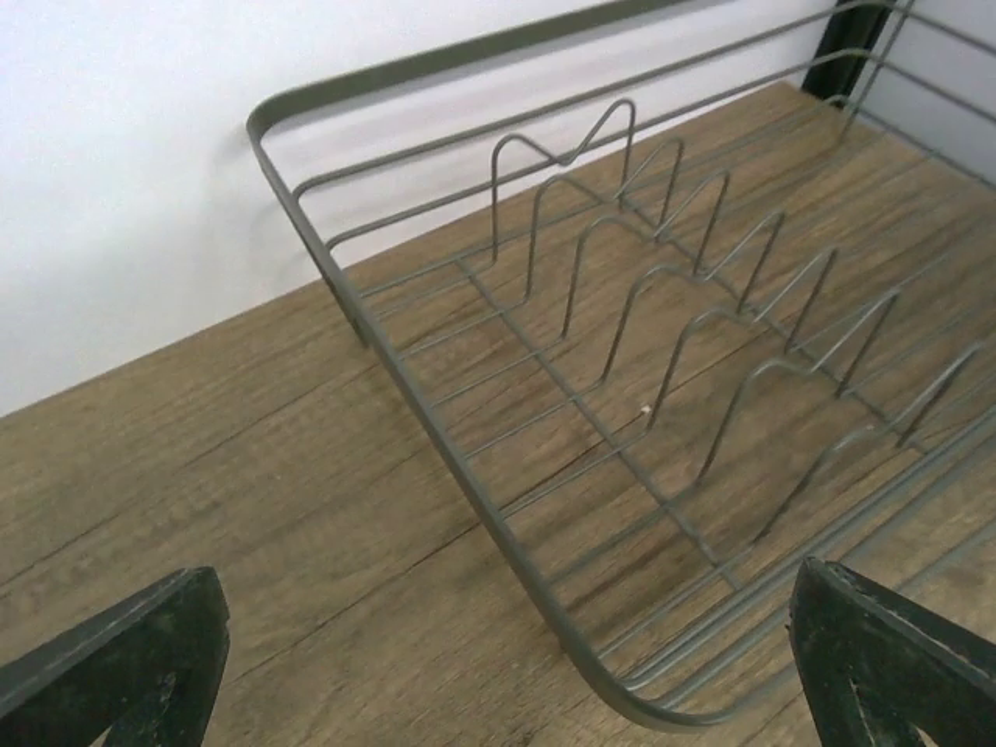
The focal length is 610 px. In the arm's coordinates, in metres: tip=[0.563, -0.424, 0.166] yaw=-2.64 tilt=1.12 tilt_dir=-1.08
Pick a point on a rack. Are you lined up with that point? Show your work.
Rack: pixel (693, 364)
Where the gripper would land, going straight down: (498, 746)
Gap right in the image ~ 0.096 m
Gap up in the image ~ 0.164 m
Image right, in the arm's axes = (cos(yaw), sin(yaw)) = (cos(-2.64), sin(-2.64)) = (-0.877, -0.481)
Image up, in the arm's axes = (-sin(yaw), cos(yaw)) = (0.481, -0.877)
Move = gap right * image right + gap up * image up = 0.096 * (-0.877, -0.481) + 0.164 * (0.481, -0.877) = (-0.005, -0.190) m
Goal = tip + move = (0.563, -0.424) + (-0.005, -0.190) = (0.558, -0.614) m
Length of the move = sqrt((-0.005)**2 + (-0.190)**2) = 0.190 m
Lined up (within 0.02 m)? 0.190 >= 0.02, so no
